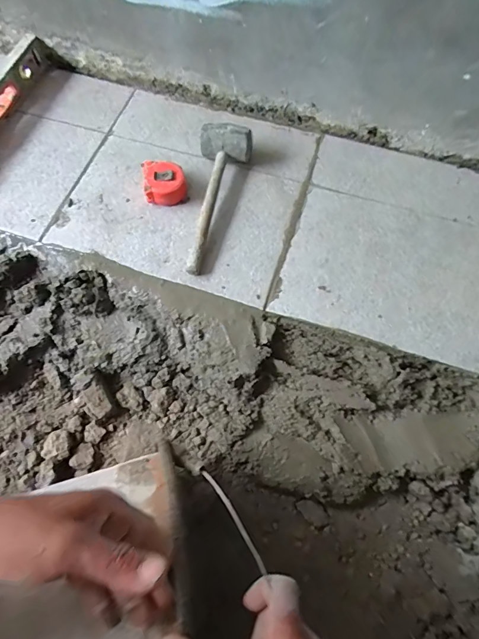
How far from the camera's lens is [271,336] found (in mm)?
596

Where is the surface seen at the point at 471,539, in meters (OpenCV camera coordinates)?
(0.316, 0.300, 0.512)

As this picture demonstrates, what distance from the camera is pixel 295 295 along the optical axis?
2.013 ft

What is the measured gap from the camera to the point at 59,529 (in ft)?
0.78

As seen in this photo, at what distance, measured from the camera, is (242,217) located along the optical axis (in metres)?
0.67

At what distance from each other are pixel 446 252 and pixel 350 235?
0.547 ft

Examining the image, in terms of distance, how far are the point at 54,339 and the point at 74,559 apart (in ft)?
1.54

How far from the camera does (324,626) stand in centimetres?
48.6

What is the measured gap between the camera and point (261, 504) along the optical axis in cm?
56.2

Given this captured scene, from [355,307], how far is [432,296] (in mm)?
128

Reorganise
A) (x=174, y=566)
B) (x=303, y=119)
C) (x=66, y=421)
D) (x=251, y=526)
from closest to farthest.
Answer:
1. (x=174, y=566)
2. (x=251, y=526)
3. (x=66, y=421)
4. (x=303, y=119)

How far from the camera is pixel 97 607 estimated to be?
0.29 m

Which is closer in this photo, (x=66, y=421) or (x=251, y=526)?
(x=251, y=526)

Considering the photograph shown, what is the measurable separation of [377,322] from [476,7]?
455 millimetres

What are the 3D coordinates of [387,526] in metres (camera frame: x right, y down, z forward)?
(0.217, 0.304, 0.553)

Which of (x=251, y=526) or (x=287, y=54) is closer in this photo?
(x=251, y=526)

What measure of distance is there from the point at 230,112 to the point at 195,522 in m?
0.76

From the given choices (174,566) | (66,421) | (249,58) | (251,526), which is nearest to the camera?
(174,566)

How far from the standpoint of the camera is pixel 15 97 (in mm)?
761

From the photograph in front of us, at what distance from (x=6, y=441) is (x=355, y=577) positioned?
1.838 feet

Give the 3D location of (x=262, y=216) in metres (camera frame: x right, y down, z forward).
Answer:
(0.042, -0.185, 0.675)

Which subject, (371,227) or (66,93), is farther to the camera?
(66,93)

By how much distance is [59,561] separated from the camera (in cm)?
22.5
